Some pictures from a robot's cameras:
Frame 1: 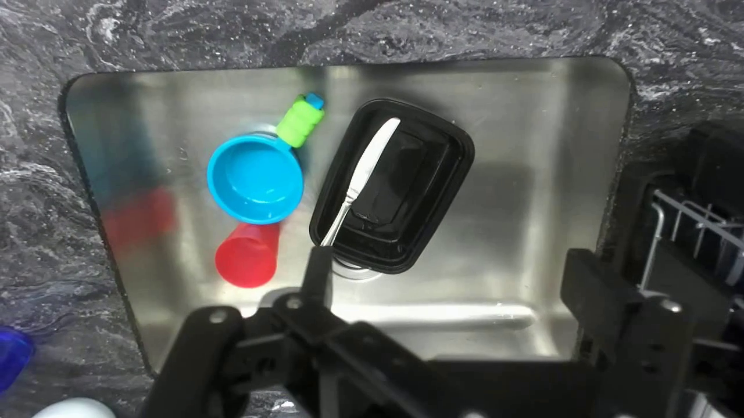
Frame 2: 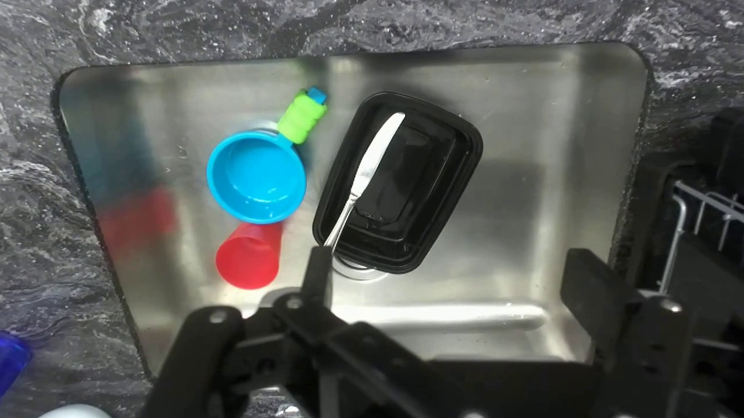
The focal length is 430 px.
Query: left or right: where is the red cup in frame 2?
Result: Left.
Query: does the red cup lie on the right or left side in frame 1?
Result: Left.
